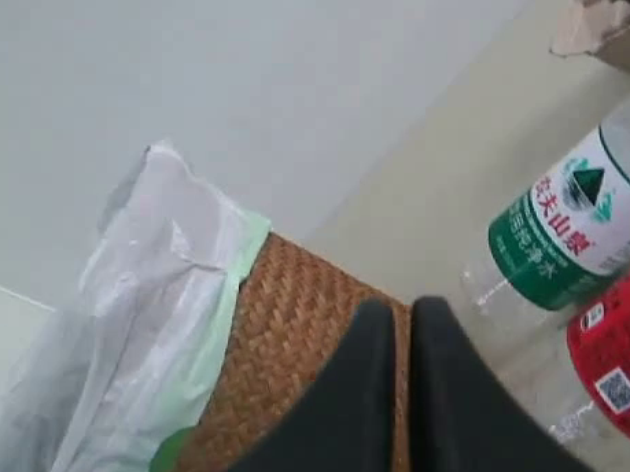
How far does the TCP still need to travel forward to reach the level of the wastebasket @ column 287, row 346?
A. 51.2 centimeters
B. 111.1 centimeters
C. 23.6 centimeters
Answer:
C.
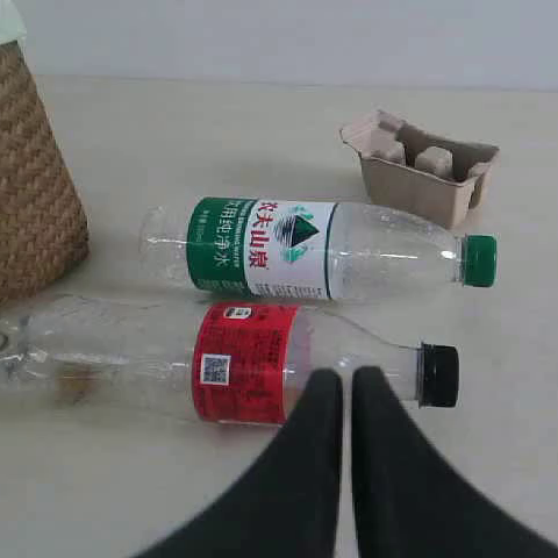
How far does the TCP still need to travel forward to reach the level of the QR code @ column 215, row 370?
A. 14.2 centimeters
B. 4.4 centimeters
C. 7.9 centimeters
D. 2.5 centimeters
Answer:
A.
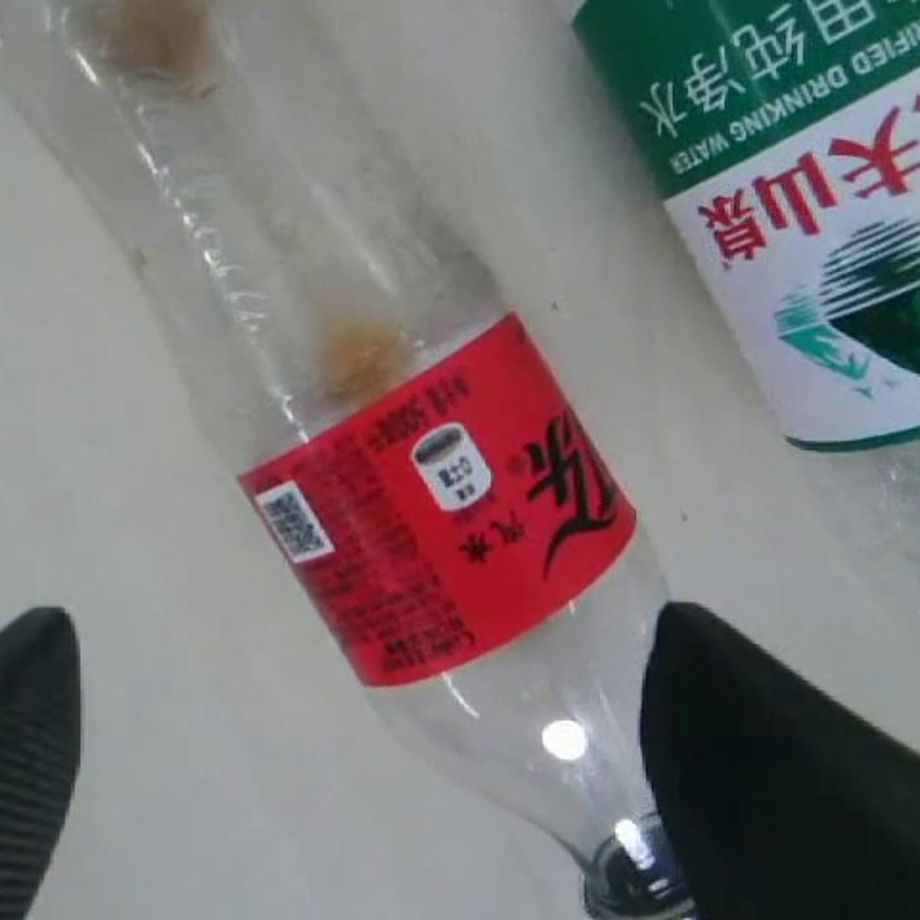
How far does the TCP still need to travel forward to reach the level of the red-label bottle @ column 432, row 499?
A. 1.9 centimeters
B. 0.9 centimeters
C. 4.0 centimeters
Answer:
C.
